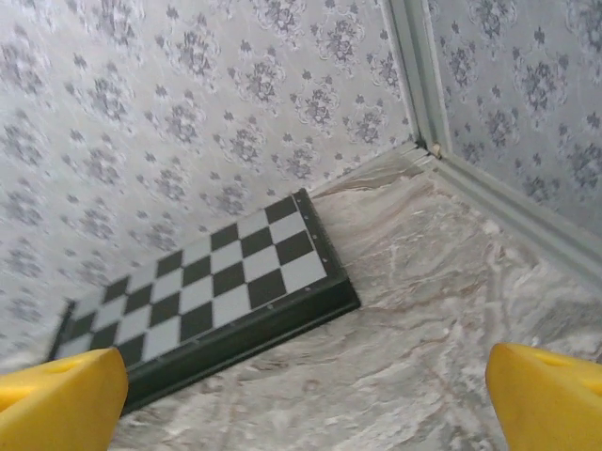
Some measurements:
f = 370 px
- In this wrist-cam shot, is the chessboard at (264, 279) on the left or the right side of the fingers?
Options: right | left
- left
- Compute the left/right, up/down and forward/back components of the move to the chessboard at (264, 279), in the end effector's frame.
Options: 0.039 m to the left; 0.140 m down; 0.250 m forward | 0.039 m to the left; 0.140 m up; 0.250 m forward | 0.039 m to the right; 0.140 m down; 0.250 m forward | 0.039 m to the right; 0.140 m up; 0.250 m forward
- 0.039 m to the left; 0.140 m down; 0.250 m forward
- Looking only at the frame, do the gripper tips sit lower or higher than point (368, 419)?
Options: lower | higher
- higher
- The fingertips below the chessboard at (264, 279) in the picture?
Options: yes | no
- yes
